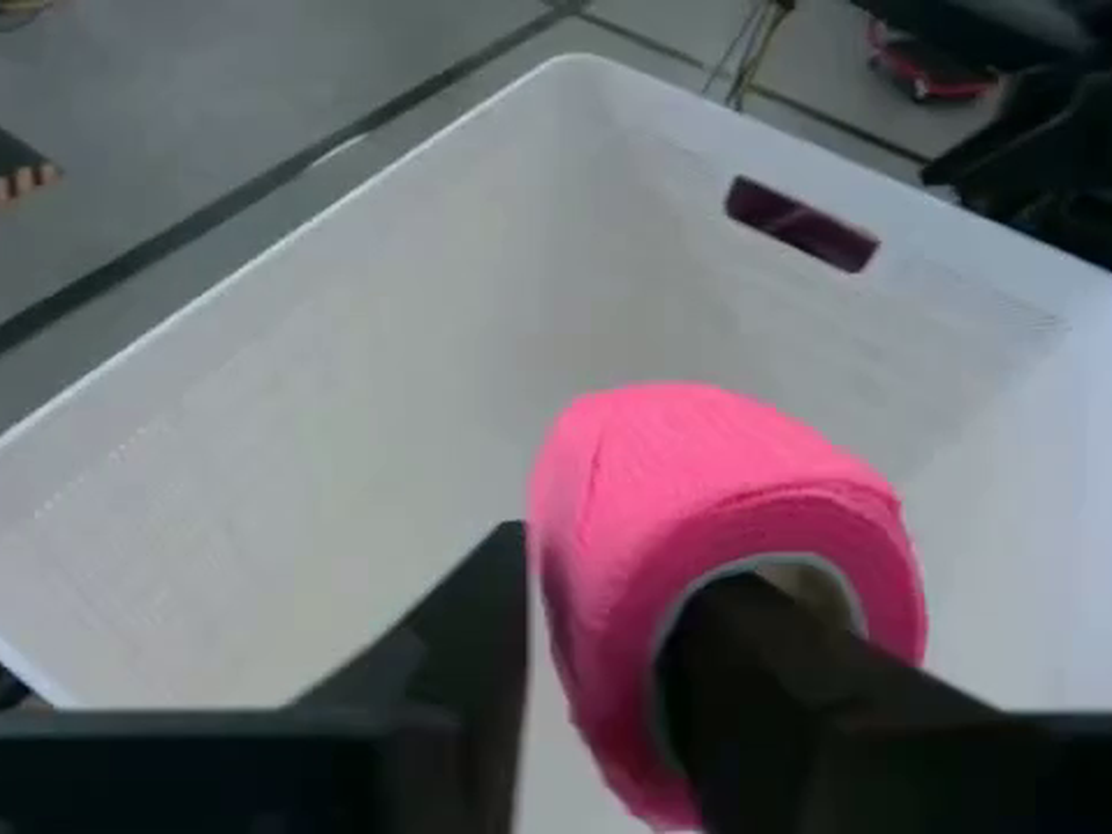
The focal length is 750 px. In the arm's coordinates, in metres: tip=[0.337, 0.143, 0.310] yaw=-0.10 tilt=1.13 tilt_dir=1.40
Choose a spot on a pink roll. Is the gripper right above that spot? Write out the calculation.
Pink roll: at (726, 545)
Where the gripper would land: (592, 554)
Gap right in the picture ≈ 0.008 m
Gap up in the picture ≈ -0.014 m
Picture right, in the arm's axes = (cos(yaw), sin(yaw)) = (cos(-0.10), sin(-0.10)) = (0.995, -0.100)
Picture up, in the arm's axes = (-sin(yaw), cos(yaw)) = (0.100, 0.995)
Move = gap right × picture right + gap up × picture up = 0.008 × (0.995, -0.100) + (-0.014) × (0.100, 0.995) = (0.007, -0.015) m
Target = tip + move = (0.337, 0.143) + (0.007, -0.015) = (0.344, 0.128) m
Length of the move = √(0.007² + (-0.015)²) = 0.017 m
Lined up (within 0.02 m)? 0.017 < 0.02, so yes
